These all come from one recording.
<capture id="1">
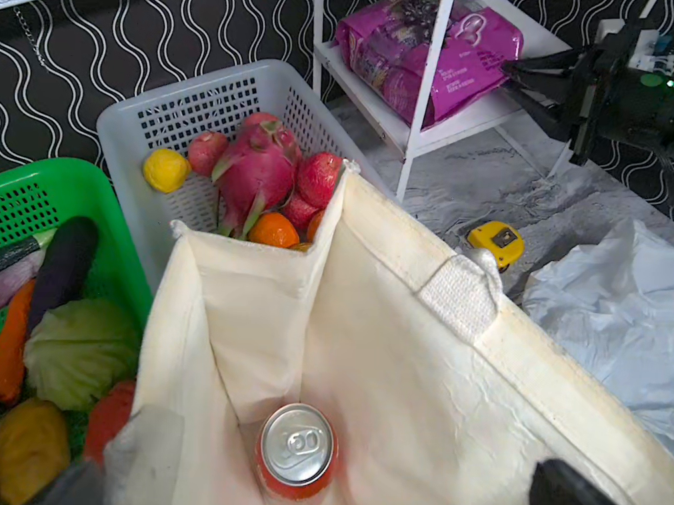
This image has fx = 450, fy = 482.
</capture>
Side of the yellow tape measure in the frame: right.
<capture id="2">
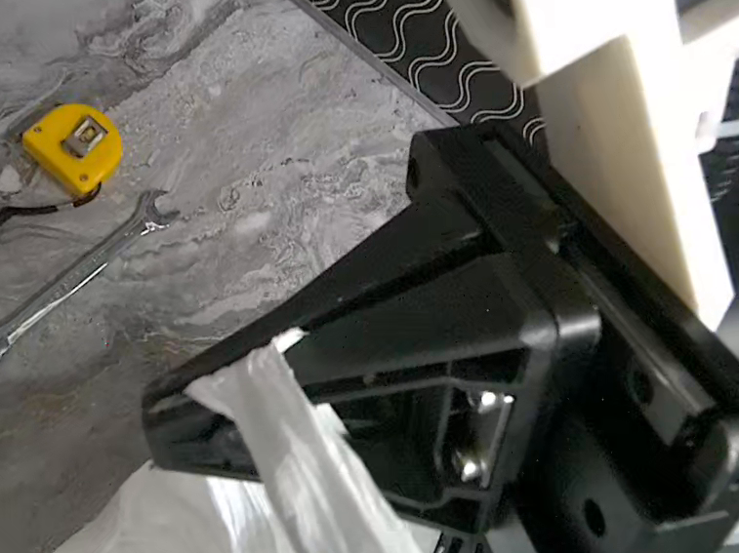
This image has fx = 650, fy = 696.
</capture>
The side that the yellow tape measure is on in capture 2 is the left.
